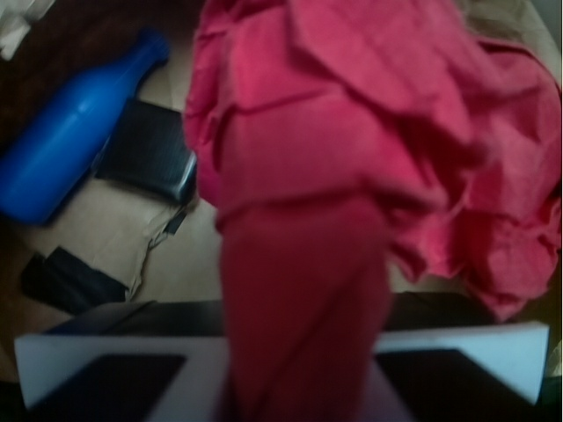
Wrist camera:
true distance the spot at pixel (x=85, y=207) to the spot at pixel (x=27, y=87): 0.08 meters
direct distance the spot at pixel (x=160, y=136)–the spot at pixel (x=97, y=199): 0.05 meters
the spot at pixel (x=78, y=247) z distance from camera: 0.15 meters
depth reading for the spot at pixel (x=160, y=136): 0.14 meters
the spot at pixel (x=68, y=131) depth from viewpoint: 0.13 meters
the spot at pixel (x=142, y=64) range from camera: 0.15 meters
